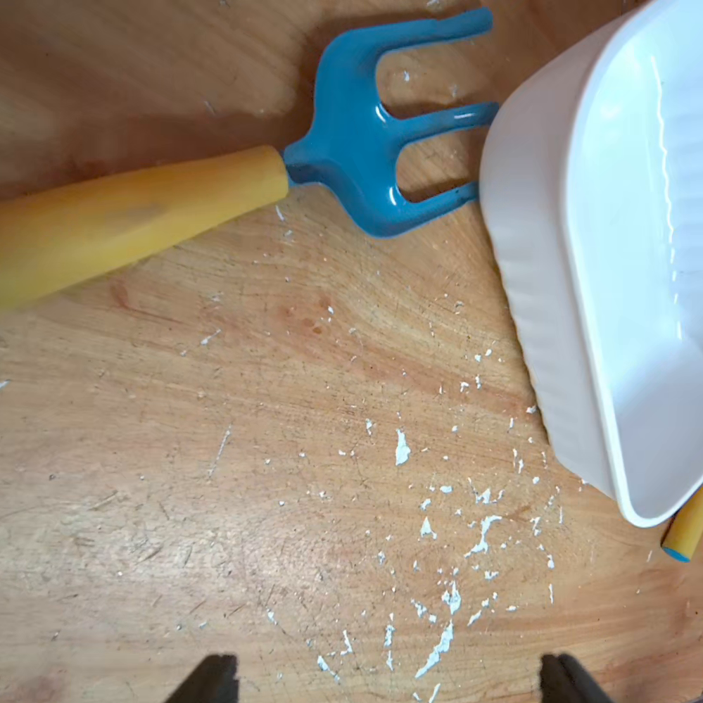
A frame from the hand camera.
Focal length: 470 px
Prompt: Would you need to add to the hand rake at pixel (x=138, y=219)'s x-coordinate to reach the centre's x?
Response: yes

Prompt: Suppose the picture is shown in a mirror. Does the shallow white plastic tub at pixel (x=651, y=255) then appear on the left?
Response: yes

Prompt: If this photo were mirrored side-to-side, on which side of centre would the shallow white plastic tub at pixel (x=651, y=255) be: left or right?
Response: left

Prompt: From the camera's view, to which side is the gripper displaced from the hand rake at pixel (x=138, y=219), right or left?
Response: right

